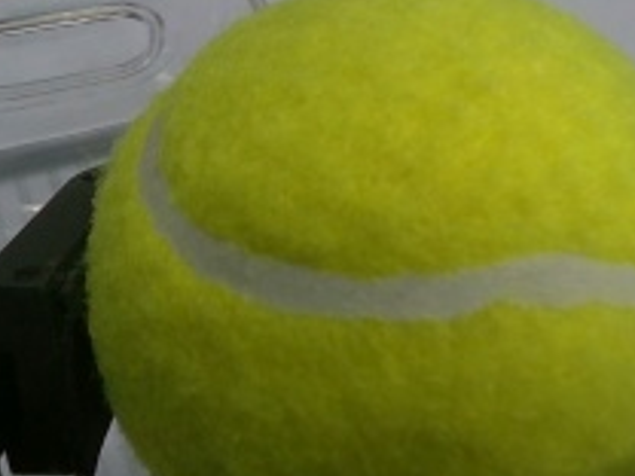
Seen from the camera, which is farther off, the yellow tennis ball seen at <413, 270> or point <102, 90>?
Point <102, 90> is deeper.
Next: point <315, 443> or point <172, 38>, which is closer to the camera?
Point <315, 443> is closest.
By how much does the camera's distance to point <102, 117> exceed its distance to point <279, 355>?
About 182mm further away.
